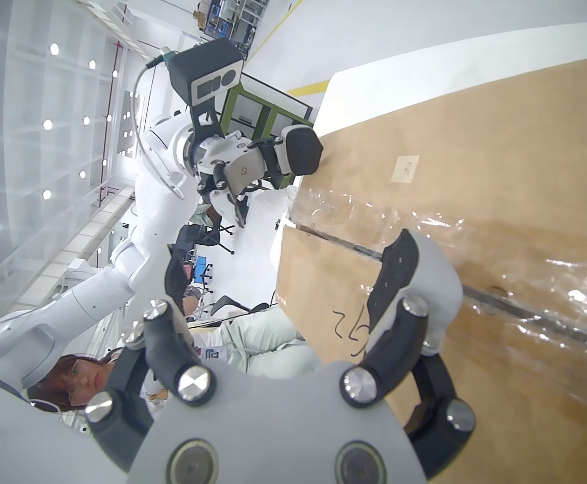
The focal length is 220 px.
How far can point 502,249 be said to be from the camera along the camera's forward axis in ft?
0.30

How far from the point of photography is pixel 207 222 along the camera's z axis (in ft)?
9.65

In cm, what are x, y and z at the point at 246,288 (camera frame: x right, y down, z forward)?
(-44.2, 64.2, 256.7)

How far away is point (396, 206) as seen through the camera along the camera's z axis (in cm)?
14.9

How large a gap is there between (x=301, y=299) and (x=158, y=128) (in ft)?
1.01

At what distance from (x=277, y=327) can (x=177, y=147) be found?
31.40 inches

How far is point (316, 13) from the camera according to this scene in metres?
2.21

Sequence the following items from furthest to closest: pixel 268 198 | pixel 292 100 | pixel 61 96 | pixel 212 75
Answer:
pixel 61 96 → pixel 268 198 → pixel 292 100 → pixel 212 75

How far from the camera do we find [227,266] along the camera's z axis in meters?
3.37

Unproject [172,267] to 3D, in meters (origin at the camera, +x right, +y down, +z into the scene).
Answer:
(-0.052, 0.016, 0.102)

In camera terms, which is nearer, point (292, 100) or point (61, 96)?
point (292, 100)

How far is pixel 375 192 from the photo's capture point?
170 mm

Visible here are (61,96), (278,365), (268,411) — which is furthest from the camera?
(61,96)

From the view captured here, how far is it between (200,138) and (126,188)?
718.0 centimetres

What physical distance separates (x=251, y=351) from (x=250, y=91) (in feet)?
5.49

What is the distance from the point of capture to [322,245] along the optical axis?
220 millimetres

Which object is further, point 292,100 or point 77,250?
point 77,250

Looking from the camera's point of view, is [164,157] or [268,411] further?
[164,157]

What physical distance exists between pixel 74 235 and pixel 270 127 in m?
6.34

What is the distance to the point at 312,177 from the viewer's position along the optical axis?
0.27 meters

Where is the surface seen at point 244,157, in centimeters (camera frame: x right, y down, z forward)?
(-4.4, -8.6, 24.2)

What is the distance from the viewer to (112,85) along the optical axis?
5.48 m

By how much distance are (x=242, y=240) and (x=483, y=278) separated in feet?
9.73
